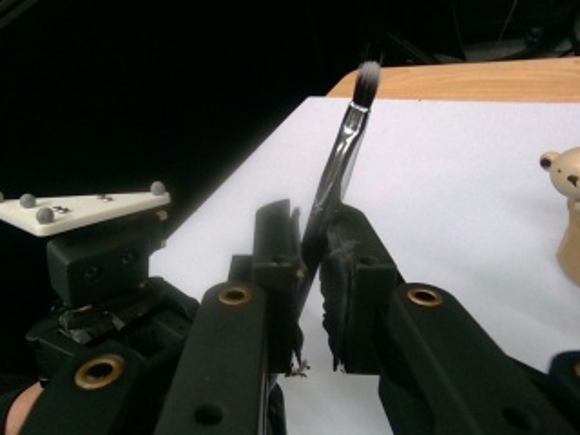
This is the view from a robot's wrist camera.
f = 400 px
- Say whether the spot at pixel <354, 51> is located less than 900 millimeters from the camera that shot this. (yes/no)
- no
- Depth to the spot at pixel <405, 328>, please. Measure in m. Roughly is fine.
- 0.06 meters
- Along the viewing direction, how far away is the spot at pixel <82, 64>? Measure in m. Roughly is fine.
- 0.82 meters
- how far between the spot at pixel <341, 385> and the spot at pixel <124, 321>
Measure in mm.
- 163 millimeters
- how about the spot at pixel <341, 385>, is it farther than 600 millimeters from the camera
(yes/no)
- no
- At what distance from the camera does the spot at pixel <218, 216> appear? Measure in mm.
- 501 millimeters
